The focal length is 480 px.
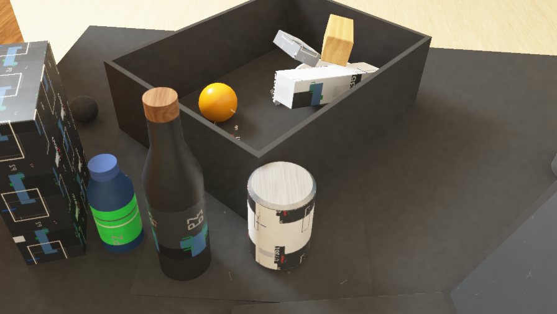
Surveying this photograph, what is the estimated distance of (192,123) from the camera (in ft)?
1.928

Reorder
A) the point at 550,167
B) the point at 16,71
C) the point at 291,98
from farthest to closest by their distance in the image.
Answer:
the point at 550,167
the point at 291,98
the point at 16,71

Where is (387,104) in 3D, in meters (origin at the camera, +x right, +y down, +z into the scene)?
(0.170, -0.082, 0.745)

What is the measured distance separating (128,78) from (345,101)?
11.52 inches

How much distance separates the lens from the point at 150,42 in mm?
715

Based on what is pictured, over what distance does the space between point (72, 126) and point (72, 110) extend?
0.140 metres

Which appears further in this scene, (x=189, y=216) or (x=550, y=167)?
(x=550, y=167)

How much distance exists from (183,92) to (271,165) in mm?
339

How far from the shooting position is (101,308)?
518mm

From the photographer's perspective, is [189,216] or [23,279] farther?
[23,279]

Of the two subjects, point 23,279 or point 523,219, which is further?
point 23,279

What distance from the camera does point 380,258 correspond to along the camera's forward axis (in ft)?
1.897

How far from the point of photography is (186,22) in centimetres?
280.2

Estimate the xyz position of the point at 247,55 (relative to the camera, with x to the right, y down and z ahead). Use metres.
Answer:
(-0.058, -0.190, 0.895)

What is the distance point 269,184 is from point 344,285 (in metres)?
0.149

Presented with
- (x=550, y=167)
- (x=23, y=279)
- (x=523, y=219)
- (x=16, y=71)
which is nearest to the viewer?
(x=523, y=219)

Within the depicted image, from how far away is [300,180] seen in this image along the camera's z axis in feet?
1.692

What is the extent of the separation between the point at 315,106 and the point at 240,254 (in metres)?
0.327

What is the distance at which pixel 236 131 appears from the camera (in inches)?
29.48

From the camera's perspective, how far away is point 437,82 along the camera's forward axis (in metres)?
0.883

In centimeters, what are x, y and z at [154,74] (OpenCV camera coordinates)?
(-19.3, -12.8, 74.4)

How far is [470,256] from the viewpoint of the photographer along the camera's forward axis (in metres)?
0.584

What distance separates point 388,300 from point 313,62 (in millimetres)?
385
